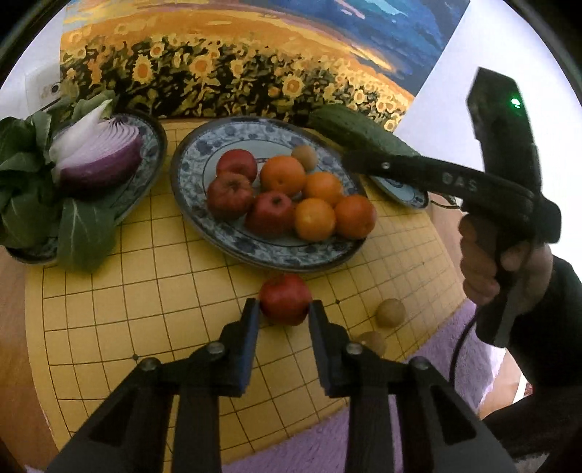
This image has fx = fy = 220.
Q: Depth to the spot at <274, 436>, please. (Unit: millimeters) Number only.
A: 100
Q: If you stretched a string from the spot at <109, 328> straight to the spot at <338, 172>, how long would it be, in millimeters? Number only.
A: 240
Q: Check whether the spot at <255, 313> lies at a greater depth than the spot at <236, 222>. Reply YES or NO.
A: NO.
Q: Answer this for the image: the spot at <109, 328> closer to the camera than the spot at <338, 172>? Reply YES or NO.
A: YES.
Q: Let me know the depth of the spot at <340, 109>. (Unit: millimeters) Number only.
A: 242
Q: What depth would a depth sensor at the camera report for the spot at <341, 232>, in millimeters? Number only.
A: 162
Q: Please determine how far apart the spot at <255, 313> and the spot at <341, 232> are. (Unit: millimeters) Number only.
A: 92
Q: Taking depth into account, what's the distance between the spot at <274, 436> and the spot at <340, 109>, in millimeters? Number only.
A: 336
